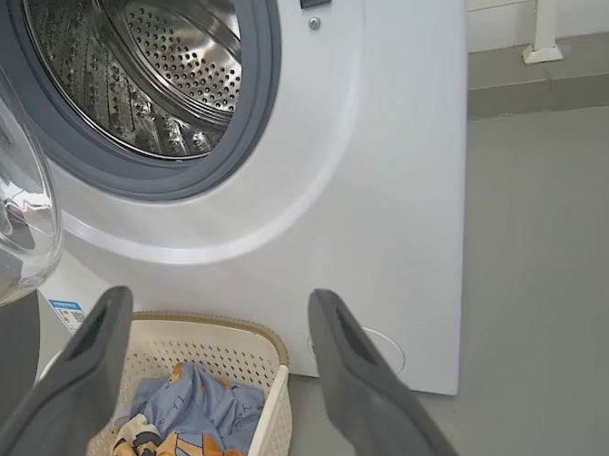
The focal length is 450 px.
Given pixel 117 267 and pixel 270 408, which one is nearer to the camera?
pixel 270 408

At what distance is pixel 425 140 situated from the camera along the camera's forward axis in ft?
1.118

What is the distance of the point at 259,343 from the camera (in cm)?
50.5

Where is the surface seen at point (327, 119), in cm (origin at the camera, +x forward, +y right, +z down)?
(36.3, 1.6, -8.5)

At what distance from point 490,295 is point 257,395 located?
13.28 inches

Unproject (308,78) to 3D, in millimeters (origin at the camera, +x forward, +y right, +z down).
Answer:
(346, 2, -113)

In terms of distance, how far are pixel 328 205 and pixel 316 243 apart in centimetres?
4.6

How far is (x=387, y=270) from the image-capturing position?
424mm

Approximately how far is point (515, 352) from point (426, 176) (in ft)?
1.065

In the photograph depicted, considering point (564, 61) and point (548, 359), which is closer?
point (548, 359)

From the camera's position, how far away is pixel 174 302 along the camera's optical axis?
1.780ft

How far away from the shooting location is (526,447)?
1.604 feet

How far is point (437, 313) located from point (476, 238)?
326mm

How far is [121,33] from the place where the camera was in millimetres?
647

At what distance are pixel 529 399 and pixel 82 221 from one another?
0.536m

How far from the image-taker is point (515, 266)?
0.687 m

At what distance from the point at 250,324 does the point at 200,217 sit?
140 mm

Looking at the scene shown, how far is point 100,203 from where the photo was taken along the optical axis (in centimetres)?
48.4

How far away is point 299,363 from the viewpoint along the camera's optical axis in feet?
1.810

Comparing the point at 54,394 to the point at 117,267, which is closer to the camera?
the point at 54,394

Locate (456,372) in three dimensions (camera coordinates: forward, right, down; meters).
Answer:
(0.486, 0.146, 0.143)

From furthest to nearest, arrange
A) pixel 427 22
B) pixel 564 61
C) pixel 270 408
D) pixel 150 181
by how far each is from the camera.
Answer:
pixel 564 61 → pixel 150 181 → pixel 270 408 → pixel 427 22

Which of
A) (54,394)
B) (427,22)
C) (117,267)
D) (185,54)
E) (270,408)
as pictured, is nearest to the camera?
(54,394)
